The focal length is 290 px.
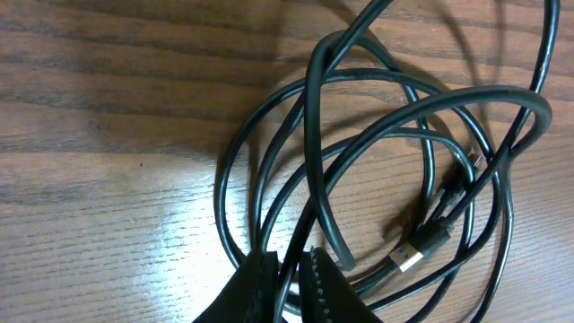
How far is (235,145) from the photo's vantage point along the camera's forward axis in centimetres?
12.0

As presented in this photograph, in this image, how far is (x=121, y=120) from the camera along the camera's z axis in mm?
106

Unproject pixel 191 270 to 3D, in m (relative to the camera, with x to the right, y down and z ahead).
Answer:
(-0.045, 0.050, 0.133)

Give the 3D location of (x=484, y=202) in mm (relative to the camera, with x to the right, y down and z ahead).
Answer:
(123, 25, 181)

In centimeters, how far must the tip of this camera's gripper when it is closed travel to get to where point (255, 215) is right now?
3.9

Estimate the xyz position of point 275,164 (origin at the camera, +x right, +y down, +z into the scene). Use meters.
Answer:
(-0.006, 0.001, 0.131)

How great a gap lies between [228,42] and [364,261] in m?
0.132

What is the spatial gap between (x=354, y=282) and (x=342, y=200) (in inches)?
2.14

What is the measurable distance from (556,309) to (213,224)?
12.10 inches

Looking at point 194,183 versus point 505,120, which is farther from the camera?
point 505,120

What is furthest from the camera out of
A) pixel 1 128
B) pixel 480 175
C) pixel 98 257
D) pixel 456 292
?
pixel 456 292

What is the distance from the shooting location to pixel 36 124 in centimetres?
9.9

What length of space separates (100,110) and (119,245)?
5.5cm

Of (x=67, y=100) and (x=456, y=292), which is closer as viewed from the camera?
(x=67, y=100)

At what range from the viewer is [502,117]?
0.540ft

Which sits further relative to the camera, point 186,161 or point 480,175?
point 480,175

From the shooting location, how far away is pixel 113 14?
0.317 feet

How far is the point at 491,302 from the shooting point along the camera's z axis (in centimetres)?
21.7

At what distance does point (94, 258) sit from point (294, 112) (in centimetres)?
10.1

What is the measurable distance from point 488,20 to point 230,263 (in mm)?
173

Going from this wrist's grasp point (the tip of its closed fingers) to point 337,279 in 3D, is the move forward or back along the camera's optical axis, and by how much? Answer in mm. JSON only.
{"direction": "back", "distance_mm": 24}

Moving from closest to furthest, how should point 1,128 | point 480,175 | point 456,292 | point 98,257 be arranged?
point 1,128, point 98,257, point 480,175, point 456,292

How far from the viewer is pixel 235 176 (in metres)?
0.126

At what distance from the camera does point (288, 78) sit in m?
0.121

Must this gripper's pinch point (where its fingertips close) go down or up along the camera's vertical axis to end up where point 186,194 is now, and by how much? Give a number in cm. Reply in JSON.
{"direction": "up", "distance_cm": 2.0}

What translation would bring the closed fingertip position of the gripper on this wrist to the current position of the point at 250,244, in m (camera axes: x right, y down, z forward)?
(-0.017, 0.005, 0.041)

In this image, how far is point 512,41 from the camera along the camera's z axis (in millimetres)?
151
